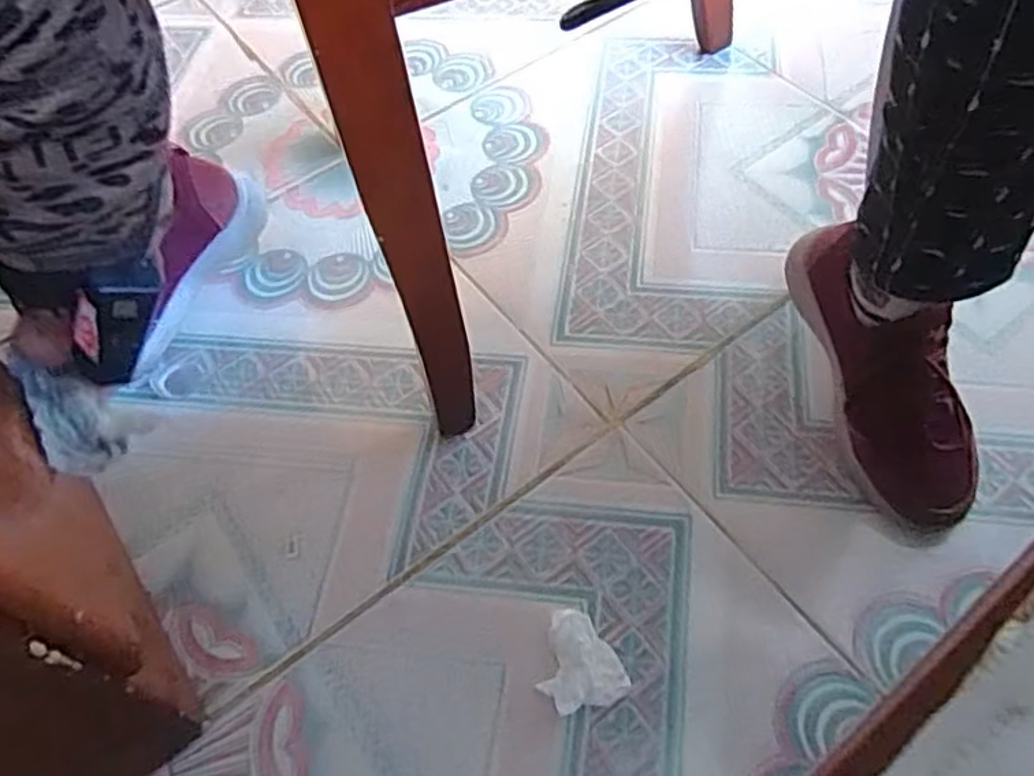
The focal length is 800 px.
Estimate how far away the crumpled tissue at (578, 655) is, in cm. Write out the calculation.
Edge pixels: (574, 607), (574, 715)
True size ≈ 6.9 cm
Size in the image = 715 - 607 = 108 px
Depth = focal length · true size / size in the image = 800 · 6.9 / 108 = 51.1 cm
